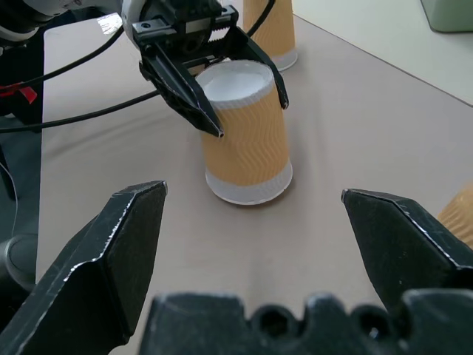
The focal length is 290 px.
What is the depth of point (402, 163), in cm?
24.3
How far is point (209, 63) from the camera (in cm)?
22.6
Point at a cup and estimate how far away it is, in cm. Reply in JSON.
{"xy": [248, 166], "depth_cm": 20.7}
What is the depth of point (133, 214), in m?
0.070
